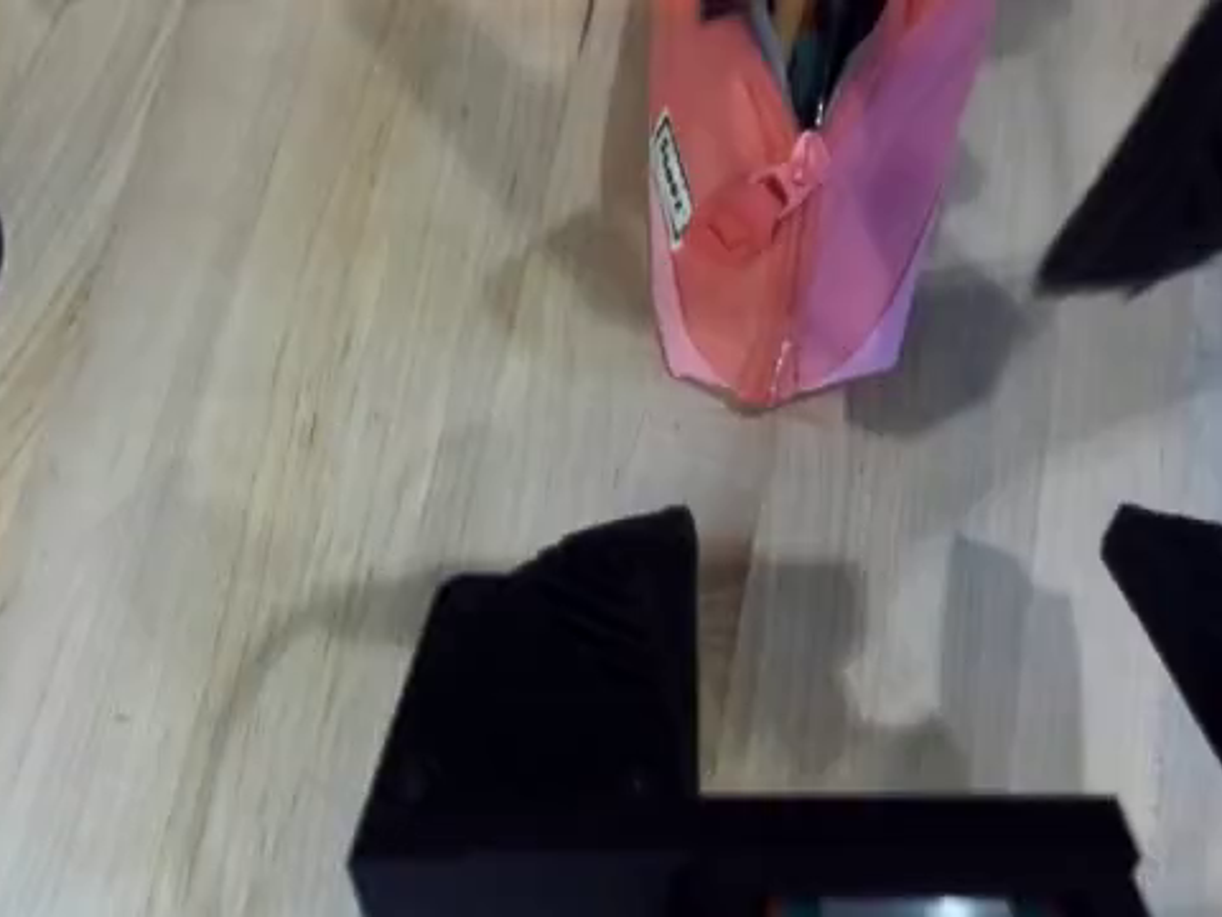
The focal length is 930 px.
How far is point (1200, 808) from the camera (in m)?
0.292
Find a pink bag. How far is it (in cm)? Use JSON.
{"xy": [793, 207], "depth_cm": 22.3}
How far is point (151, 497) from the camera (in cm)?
29.1
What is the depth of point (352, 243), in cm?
31.1
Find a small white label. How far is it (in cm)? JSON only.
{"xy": [668, 177], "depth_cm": 27.8}
